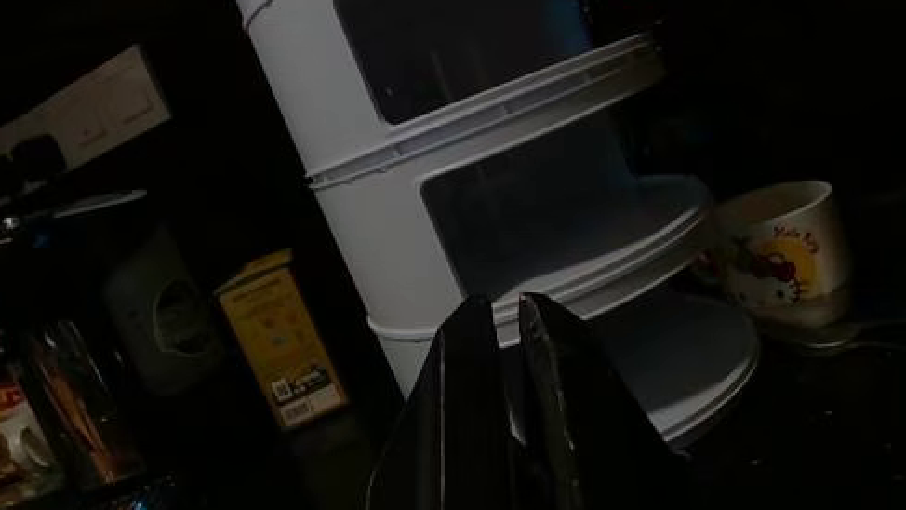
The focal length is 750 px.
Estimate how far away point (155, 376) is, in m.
0.607
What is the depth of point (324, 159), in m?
0.444
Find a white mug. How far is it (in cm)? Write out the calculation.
Position in the image: (786, 254)
Opposite edges: (770, 186), (797, 323)
Apparent size = sqrt((797 - 770)^2 + (323 - 186)^2) = 140 px
Actual size: about 9.7 cm
Depth = focal length * actual size / apparent size = 750 * 9.7 / 140 = 52.0 cm
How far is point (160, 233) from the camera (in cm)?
64.1
